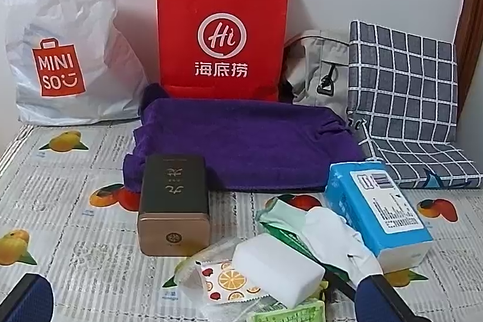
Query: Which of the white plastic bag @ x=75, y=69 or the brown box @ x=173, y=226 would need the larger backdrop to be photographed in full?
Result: the white plastic bag
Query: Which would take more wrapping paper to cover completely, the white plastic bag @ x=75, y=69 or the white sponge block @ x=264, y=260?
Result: the white plastic bag
